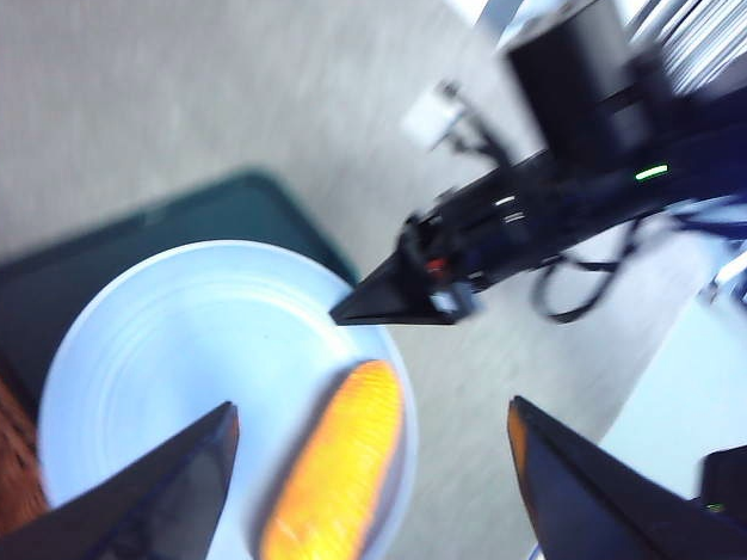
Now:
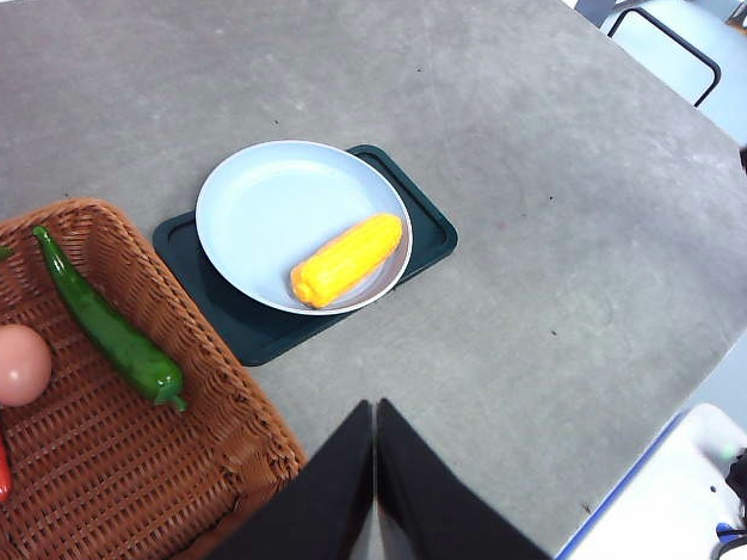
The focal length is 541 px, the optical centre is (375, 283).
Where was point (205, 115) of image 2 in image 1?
[52, 131]
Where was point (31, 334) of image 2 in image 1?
out of view
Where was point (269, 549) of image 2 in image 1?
on the gripper
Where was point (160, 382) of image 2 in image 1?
out of view
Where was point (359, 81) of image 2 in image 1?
[248, 99]
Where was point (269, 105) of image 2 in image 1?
[135, 122]
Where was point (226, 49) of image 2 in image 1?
[83, 50]
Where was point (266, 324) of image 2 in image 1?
hidden
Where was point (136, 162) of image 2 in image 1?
out of view
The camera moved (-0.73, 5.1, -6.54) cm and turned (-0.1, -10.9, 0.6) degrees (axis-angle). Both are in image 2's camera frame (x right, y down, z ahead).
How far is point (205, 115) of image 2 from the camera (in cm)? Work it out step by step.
Same point in image 1: (52, 131)
Lens distortion: small
With the camera's turn undone = (52, 131) rotated by (0.1, 10.9, -0.6) degrees = (177, 146)
Parallax in y = 146 - 115 = 31 px
Pixels from centre = 146 - 283 = -137 px
Depth = (focal length · move down - pixels from centre · move ahead) / parallax = (541 · 5.1 - (-137) · (-6.54)) / 31 = (2759.1 - 895.98) / 31 = 1863.12 / 31 = 60.1 cm
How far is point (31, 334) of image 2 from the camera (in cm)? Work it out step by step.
Same point in image 1: out of view, so can't triangulate
Depth ≈ 37.8 cm
